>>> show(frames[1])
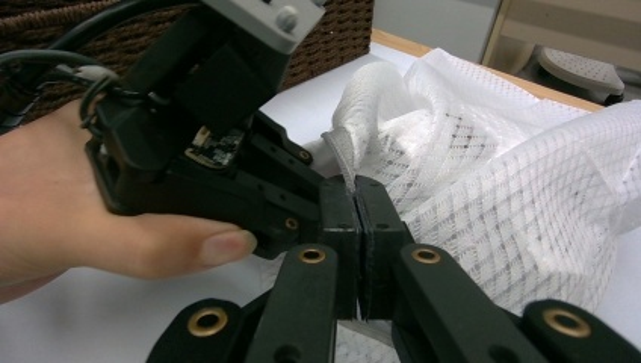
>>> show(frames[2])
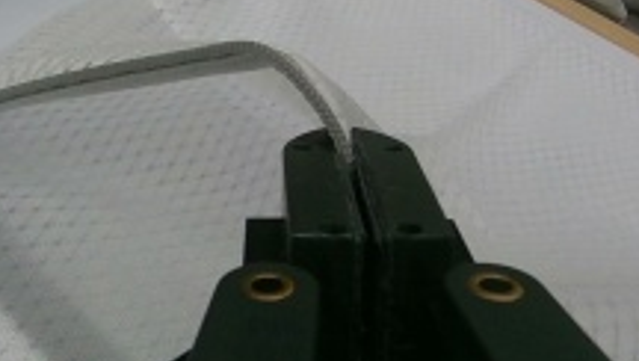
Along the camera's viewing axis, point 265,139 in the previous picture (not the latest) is 151 mm out.
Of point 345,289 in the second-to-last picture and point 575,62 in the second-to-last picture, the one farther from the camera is point 575,62 in the second-to-last picture.
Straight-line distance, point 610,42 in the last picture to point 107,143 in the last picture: 291 mm.
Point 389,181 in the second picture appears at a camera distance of 93 mm.
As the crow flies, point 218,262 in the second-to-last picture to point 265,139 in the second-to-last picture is 65 mm.
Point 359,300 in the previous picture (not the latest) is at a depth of 103 mm.
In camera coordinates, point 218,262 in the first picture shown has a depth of 104 mm.
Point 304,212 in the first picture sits 123 mm from the camera.
